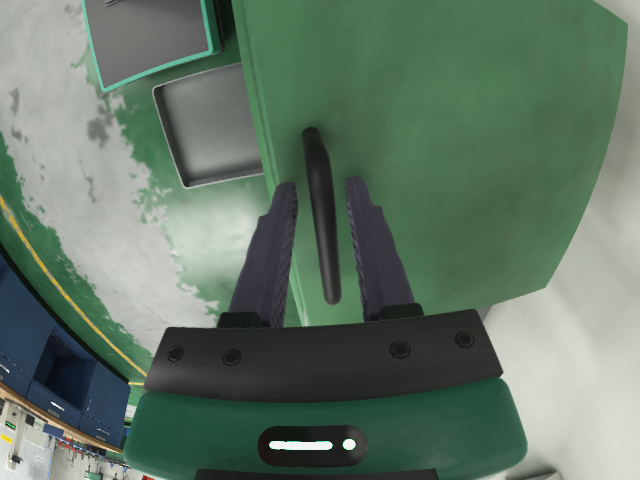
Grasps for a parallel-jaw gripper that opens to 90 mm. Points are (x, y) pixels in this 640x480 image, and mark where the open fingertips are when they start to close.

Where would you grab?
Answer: [[293, 218], [349, 210]]

